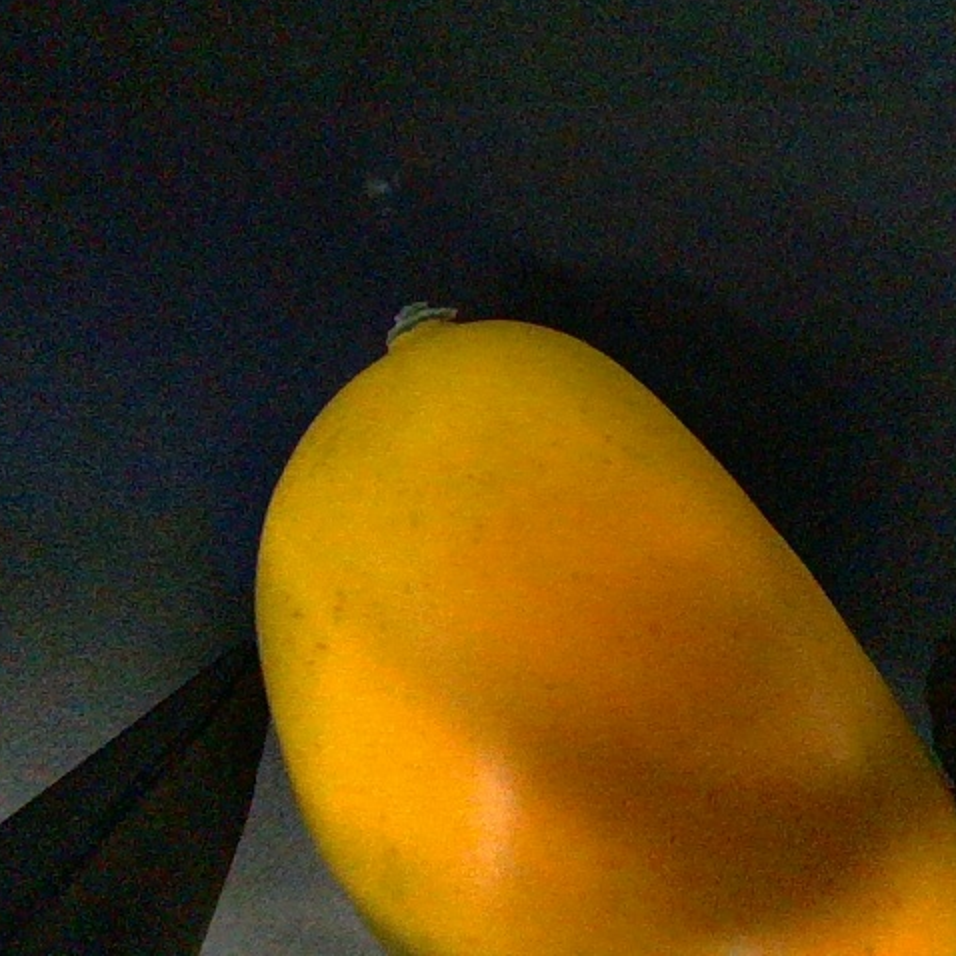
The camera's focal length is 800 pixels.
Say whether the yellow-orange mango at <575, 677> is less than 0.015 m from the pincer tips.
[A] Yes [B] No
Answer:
B
